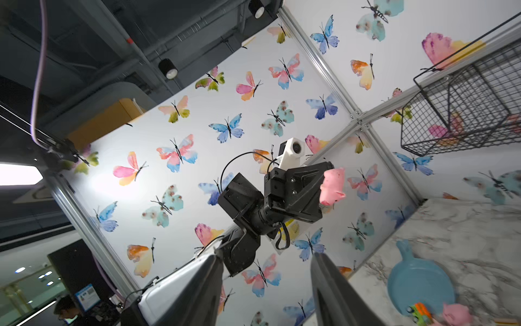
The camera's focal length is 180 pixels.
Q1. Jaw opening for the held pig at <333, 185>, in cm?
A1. About 2.7cm.

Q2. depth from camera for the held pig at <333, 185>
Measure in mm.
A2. About 231mm.

